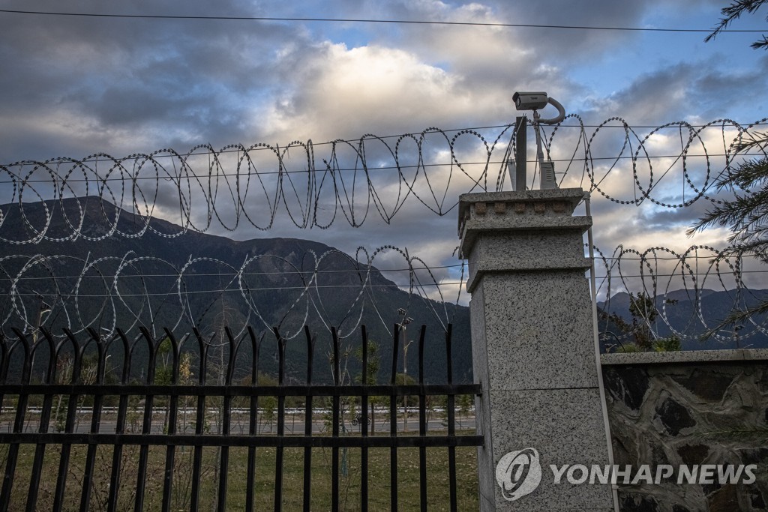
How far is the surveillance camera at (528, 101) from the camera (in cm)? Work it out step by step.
Opposite edges: (512, 99), (548, 99)
Physical size ≈ 25.0 cm
Apparent size = 548 - 512 = 36 px
Focal length ≈ 550 px
Distance = focal length · physical size / apparent size = 550 · 25.0 / 36 = 381.9 cm
